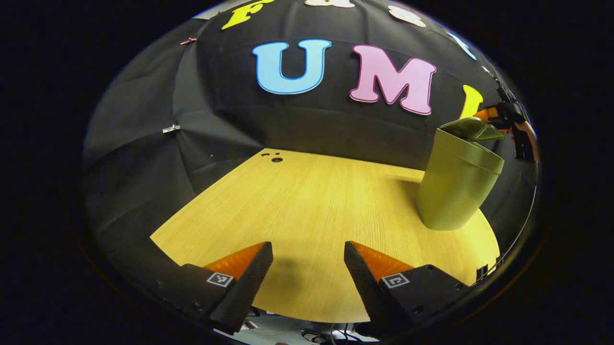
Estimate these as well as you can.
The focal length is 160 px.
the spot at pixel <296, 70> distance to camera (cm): 47.1
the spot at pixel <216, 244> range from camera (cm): 28.1
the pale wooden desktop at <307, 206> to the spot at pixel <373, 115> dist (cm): 47.9
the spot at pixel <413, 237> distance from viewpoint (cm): 31.7
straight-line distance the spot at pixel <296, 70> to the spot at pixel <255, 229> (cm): 64.9
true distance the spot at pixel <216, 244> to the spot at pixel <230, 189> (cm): 25.1
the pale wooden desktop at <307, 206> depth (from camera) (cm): 44.1
